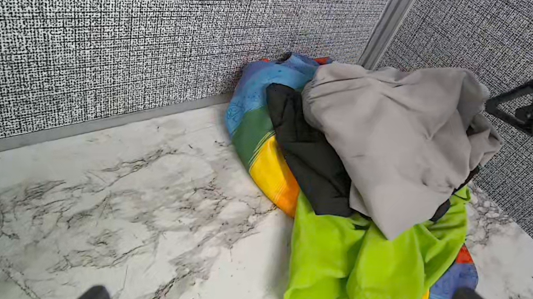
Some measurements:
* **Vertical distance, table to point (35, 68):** 0.066 m
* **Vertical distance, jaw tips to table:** 0.300 m
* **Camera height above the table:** 0.393 m
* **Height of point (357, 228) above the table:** 0.034 m
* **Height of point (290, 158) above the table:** 0.050 m
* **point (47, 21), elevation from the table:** 0.124 m
